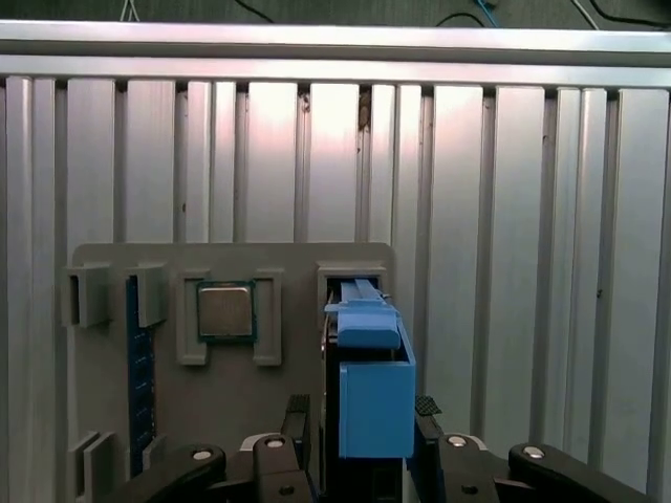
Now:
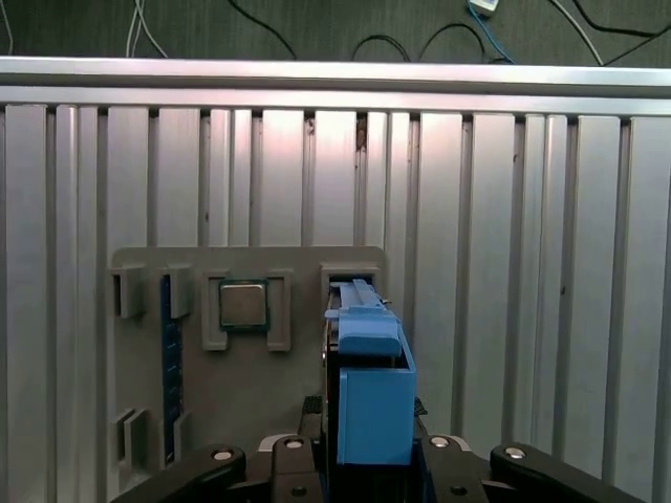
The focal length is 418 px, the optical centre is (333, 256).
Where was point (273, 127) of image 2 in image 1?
[261, 103]
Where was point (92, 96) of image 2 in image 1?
[49, 66]
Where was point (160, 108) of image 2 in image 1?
[129, 80]
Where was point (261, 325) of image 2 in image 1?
[247, 336]
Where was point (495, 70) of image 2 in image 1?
[521, 36]
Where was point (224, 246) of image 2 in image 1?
[204, 242]
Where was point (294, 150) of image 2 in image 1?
[285, 130]
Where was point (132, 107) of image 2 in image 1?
[96, 79]
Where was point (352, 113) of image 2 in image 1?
[354, 86]
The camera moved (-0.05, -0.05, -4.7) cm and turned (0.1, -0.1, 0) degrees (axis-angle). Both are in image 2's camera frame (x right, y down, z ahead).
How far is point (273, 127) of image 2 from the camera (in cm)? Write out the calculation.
Match in image 1: (261, 103)
Lens distortion: small
Corrected for the turn = (261, 103) rotated by (-0.1, 0.1, 0) degrees = (262, 104)
Parallax in y = 104 - 127 = -23 px
Pixels from centre = 104 - 256 = -152 px
Depth = (focal length × move down - pixels from centre × move ahead) / parallax = (418 × (-0.05) - (-152) × (-4.7)) / (-23) = (-20.9 - 714.4) / (-23) = -735.3 / (-23) = 32.0 cm
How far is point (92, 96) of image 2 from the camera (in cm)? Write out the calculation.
Match in image 1: (49, 66)
Lens distortion: small
Corrected for the turn = (49, 66) rotated by (-0.1, 0.1, 0) degrees = (50, 67)
Parallax in x = 50 - 92 = -42 px
Pixels from centre = 50 - 333 = -283 px
Depth = (focal length × move right - pixels from centre × move ahead) / parallax = (418 × (-0.05) - (-283) × (-4.7)) / (-42) = (-20.9 - 1330.1) / (-42) = -1351 / (-42) = 32.2 cm
